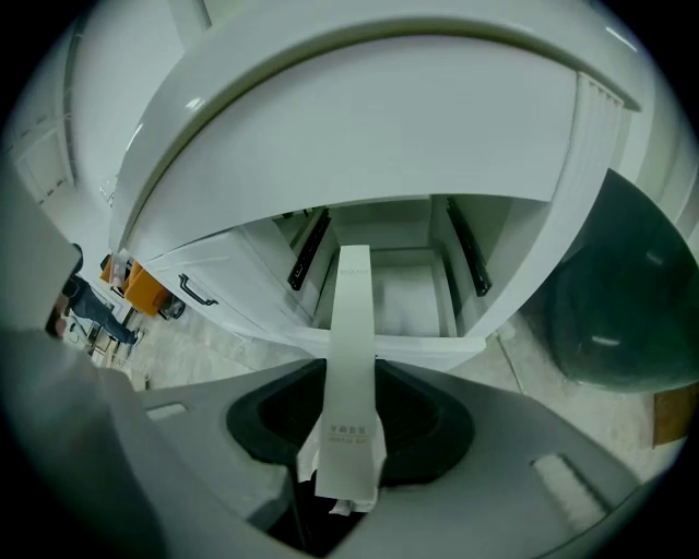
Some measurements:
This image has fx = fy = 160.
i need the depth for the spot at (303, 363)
9.3 cm
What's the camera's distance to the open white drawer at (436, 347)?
18.1 cm
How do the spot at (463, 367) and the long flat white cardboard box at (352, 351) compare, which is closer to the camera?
The long flat white cardboard box at (352, 351)
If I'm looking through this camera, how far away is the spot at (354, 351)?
10.6 cm
